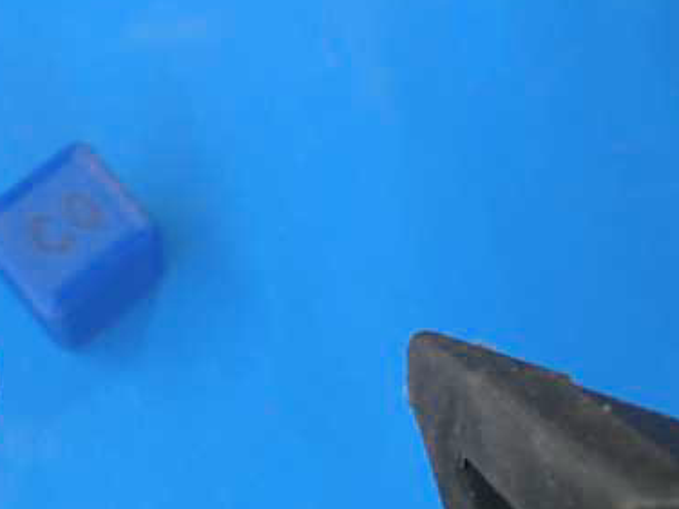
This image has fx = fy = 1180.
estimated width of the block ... 4 centimetres
